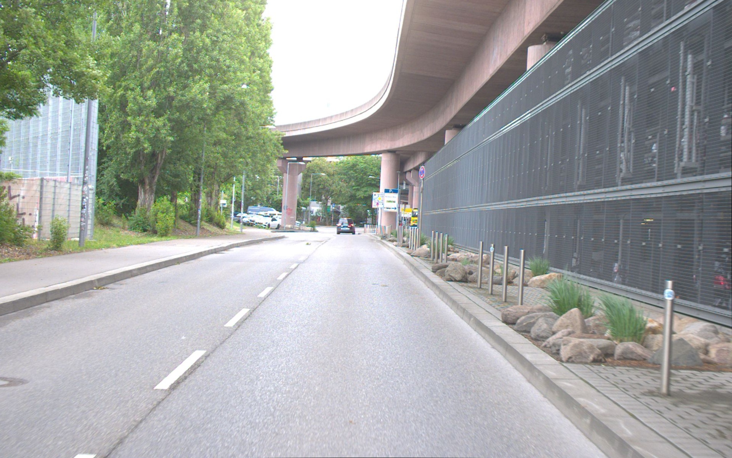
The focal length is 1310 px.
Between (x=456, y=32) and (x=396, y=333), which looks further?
(x=456, y=32)

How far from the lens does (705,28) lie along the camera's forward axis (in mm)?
19467

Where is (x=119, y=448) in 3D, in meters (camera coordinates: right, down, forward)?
(-1.58, 1.44, 8.47)

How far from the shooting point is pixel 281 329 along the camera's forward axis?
1730 centimetres

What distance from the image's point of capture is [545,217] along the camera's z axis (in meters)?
36.6

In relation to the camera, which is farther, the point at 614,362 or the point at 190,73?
the point at 190,73

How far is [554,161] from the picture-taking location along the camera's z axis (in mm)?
35360

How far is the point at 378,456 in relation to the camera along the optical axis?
847 centimetres

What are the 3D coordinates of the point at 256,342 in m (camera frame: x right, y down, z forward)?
(-1.27, 1.39, 15.47)

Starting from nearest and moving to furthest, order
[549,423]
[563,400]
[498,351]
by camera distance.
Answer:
[549,423] → [563,400] → [498,351]

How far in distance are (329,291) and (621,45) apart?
768 cm

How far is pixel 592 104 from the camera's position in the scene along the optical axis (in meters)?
29.7

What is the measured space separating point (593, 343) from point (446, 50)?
5924 cm

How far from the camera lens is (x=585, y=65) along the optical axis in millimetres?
30725

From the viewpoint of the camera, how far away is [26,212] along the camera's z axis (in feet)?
124

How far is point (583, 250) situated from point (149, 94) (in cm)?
3548

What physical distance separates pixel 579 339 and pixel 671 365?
1547 millimetres

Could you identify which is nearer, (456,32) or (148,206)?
(456,32)

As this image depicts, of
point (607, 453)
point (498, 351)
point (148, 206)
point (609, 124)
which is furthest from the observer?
point (148, 206)

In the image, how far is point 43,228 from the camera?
125ft

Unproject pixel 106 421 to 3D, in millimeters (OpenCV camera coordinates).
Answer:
(-1891, 1441, 9631)

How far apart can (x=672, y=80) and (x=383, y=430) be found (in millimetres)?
13751

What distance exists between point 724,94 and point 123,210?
48.1 m
